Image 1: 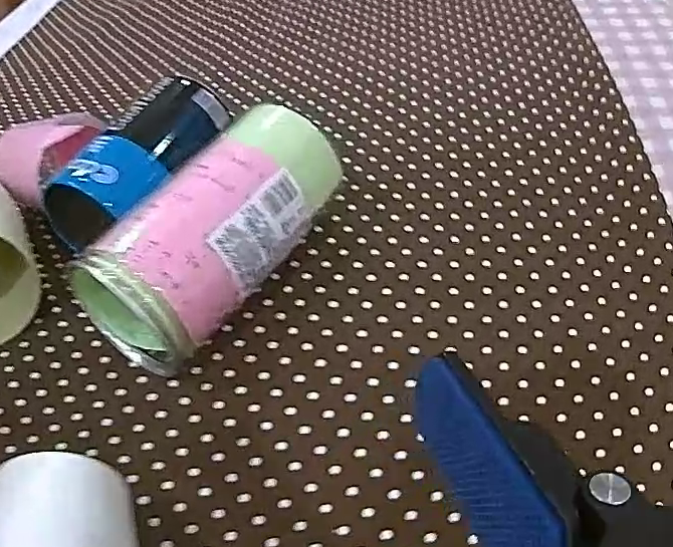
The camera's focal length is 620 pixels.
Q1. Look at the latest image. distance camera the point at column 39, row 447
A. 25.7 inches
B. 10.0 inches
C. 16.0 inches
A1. B

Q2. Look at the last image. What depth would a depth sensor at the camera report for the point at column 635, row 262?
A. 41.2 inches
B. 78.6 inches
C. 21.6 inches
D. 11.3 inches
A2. D

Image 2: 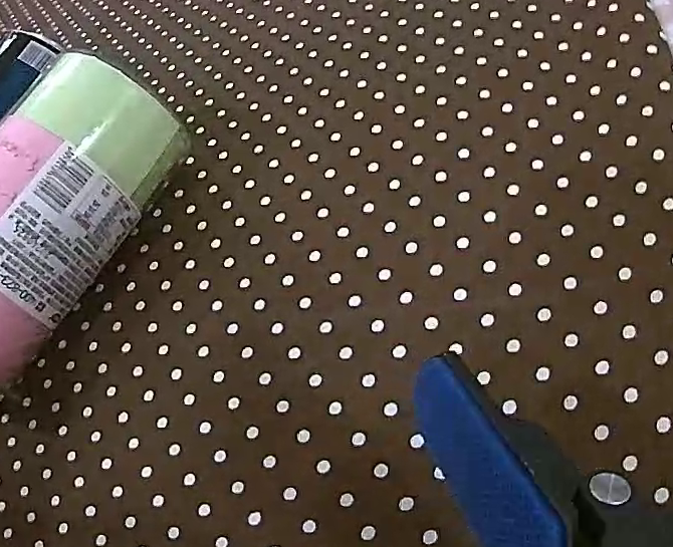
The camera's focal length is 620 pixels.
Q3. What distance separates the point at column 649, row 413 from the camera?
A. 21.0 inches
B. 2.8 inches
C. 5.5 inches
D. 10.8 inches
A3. C

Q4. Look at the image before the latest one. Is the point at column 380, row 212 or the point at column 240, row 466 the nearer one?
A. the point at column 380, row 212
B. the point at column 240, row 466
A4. B

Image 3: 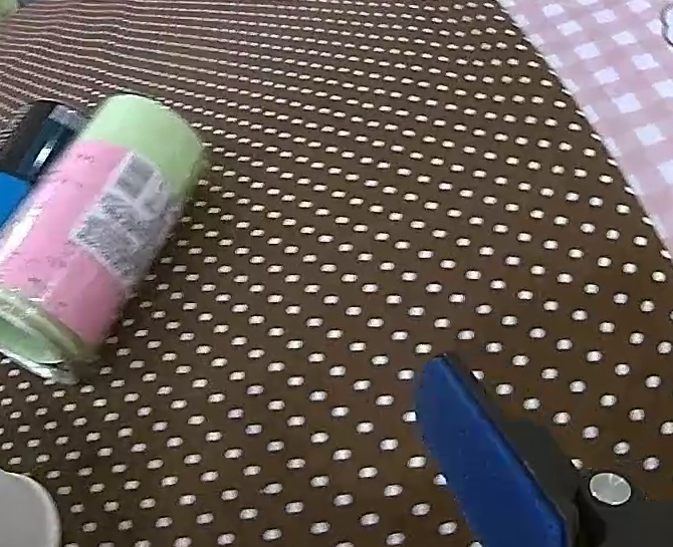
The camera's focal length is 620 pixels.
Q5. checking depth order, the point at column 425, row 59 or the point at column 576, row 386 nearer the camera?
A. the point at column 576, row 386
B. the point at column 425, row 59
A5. A

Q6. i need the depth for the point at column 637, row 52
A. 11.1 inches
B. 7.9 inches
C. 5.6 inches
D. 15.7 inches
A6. A

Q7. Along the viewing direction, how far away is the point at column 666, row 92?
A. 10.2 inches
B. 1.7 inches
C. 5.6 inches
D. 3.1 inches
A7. A

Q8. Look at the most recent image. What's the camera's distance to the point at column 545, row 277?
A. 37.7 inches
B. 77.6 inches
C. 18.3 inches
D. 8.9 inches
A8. D

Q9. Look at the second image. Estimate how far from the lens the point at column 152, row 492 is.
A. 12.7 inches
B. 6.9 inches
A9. B

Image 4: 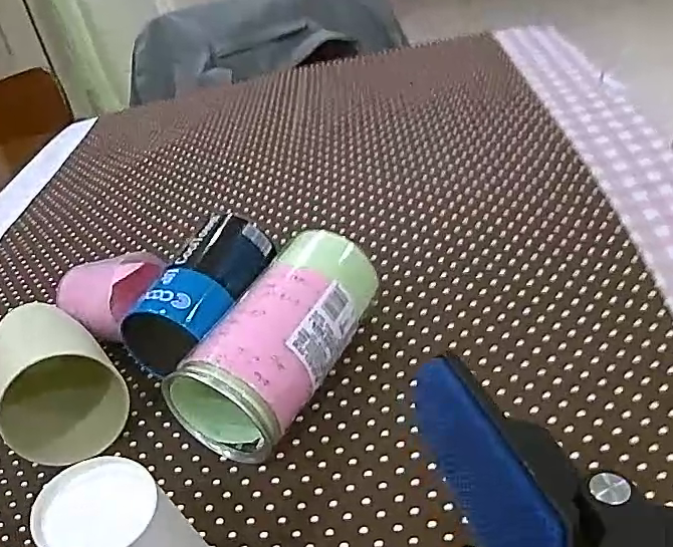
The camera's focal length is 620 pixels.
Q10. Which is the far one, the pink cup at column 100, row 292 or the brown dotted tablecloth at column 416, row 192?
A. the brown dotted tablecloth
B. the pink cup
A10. A

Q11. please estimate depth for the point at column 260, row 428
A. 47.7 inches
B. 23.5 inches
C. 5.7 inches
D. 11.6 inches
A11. D

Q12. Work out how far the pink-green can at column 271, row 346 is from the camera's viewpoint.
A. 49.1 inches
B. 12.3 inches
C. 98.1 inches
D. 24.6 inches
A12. B

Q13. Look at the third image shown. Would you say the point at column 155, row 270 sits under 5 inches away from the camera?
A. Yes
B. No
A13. B

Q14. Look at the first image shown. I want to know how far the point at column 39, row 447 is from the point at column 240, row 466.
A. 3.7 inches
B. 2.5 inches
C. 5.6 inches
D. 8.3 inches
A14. A

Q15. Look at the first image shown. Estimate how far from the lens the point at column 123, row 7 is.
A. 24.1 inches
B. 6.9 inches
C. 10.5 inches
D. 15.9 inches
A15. A

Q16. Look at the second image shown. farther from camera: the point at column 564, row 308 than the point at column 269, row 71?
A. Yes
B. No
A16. B

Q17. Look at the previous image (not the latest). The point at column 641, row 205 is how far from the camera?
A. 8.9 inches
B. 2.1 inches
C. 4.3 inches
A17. A

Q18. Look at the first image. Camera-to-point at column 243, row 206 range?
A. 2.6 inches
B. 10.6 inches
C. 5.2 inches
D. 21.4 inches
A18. B

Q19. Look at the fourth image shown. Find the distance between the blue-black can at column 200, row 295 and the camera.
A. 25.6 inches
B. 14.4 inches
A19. B

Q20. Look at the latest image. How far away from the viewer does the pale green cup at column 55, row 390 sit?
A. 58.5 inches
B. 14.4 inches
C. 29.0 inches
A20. B

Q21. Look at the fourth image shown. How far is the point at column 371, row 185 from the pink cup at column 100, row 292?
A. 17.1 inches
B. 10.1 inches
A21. B

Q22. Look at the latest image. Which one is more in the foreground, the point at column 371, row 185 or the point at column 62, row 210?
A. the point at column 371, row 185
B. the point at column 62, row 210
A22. A

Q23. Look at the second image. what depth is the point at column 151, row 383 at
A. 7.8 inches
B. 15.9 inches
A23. A

